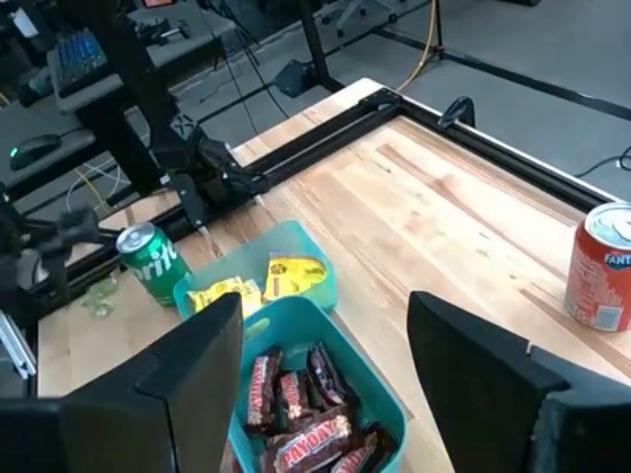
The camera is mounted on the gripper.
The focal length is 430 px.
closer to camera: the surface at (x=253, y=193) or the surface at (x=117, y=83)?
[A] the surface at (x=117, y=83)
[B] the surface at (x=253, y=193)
[B]
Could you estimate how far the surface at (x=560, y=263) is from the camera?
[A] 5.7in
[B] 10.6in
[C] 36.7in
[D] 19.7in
[D]
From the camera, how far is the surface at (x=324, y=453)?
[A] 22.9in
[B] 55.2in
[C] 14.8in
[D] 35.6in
[C]
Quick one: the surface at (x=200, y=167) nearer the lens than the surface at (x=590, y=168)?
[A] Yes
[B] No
[A]
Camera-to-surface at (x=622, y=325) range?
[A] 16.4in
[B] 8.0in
[A]
